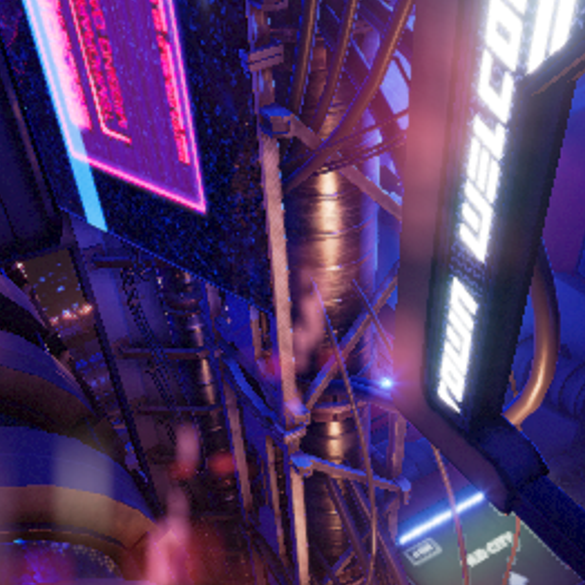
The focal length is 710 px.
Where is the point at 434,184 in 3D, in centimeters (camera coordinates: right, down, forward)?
(62, -44, 336)

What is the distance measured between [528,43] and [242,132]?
4.79 meters

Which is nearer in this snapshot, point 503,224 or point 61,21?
point 503,224

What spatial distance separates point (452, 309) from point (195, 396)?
34.5ft

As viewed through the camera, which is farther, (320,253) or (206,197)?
(320,253)

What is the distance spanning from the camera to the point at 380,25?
21.9ft

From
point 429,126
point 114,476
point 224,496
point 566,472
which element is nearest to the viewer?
point 429,126

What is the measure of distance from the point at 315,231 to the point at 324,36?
220 centimetres

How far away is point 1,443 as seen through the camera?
31.5 feet

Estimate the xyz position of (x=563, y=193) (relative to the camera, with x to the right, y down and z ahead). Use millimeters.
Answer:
(14280, -4796, 40628)

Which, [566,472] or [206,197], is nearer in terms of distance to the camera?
[206,197]

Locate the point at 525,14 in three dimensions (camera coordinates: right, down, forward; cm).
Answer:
(78, -91, 270)

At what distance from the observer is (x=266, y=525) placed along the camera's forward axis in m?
12.9

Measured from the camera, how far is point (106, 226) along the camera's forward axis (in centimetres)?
1013

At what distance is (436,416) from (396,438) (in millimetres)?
7532

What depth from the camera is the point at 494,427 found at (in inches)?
152

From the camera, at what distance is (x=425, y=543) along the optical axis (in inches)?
1212

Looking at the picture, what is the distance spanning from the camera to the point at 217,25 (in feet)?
22.4

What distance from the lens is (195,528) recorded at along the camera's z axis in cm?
1698

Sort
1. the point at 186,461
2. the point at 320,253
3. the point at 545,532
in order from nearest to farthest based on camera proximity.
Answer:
the point at 545,532 < the point at 320,253 < the point at 186,461

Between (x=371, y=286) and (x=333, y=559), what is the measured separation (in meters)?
5.96

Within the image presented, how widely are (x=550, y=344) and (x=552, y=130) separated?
11.6 feet

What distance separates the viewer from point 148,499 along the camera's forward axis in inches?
450
